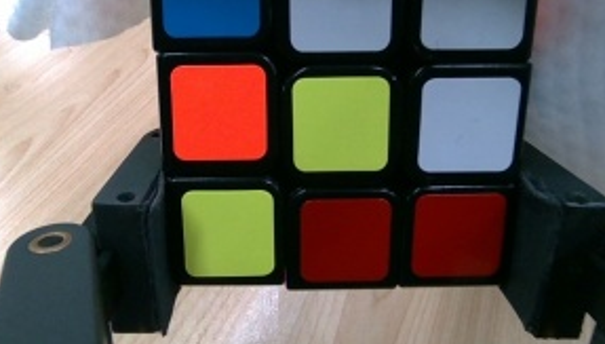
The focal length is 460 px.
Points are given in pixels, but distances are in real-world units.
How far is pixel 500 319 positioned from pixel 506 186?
0.13 m

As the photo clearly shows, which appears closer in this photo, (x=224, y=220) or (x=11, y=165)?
(x=224, y=220)

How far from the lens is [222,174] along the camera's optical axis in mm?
80

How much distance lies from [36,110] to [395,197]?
28.9 cm

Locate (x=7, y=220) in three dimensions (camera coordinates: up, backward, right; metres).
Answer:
(-0.025, -0.225, -0.150)

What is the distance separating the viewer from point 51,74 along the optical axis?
32.4cm

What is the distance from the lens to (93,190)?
239 mm

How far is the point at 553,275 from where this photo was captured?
2.98 inches

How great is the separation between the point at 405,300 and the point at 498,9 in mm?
145

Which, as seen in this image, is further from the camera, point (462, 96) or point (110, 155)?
point (110, 155)

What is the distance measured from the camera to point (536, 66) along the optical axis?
0.342 ft

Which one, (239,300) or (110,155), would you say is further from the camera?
(110,155)

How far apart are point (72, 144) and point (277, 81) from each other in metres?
0.23

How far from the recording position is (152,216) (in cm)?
7.3

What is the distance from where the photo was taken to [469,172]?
0.08 metres

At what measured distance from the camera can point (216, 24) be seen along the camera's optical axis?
0.07m

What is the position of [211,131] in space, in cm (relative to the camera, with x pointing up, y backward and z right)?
(0.7, -7.8, -1.6)
